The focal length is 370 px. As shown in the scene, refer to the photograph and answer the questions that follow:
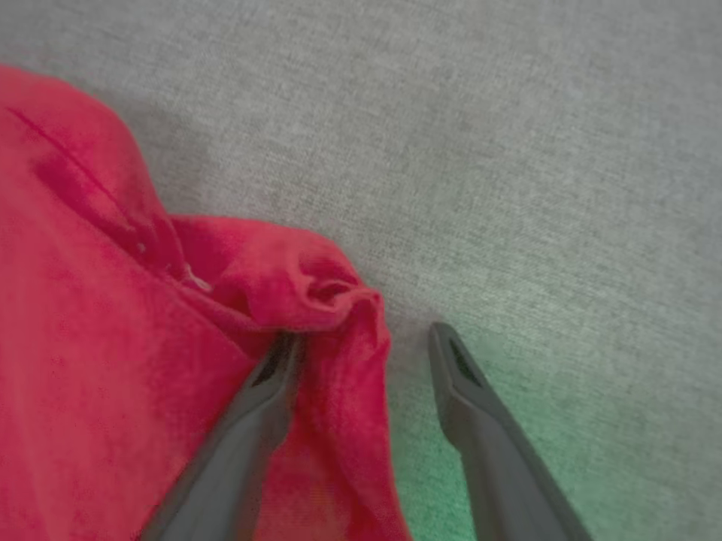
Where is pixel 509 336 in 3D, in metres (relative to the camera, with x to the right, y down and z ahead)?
(0.041, 0.018, 0.102)

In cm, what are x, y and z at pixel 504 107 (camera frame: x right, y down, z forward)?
(4.6, -5.3, 11.8)

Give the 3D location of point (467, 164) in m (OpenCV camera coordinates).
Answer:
(0.032, -0.032, 0.112)

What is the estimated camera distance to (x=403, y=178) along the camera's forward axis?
0.110m

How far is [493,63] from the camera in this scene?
12.2 centimetres

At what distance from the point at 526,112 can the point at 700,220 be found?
6.5 cm

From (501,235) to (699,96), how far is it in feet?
0.324

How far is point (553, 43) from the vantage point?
0.418 ft

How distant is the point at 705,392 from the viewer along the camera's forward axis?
104 millimetres

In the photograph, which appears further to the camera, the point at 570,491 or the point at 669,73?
the point at 669,73

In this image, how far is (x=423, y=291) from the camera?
0.338ft

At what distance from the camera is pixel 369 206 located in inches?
4.21

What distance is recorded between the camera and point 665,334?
0.106 m

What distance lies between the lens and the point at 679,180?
118 mm

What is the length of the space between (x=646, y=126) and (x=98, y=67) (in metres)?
0.179

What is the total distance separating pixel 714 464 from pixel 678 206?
77mm

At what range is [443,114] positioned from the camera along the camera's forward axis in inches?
4.54

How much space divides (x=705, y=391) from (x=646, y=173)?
2.67 inches

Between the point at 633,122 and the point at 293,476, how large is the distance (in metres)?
0.151
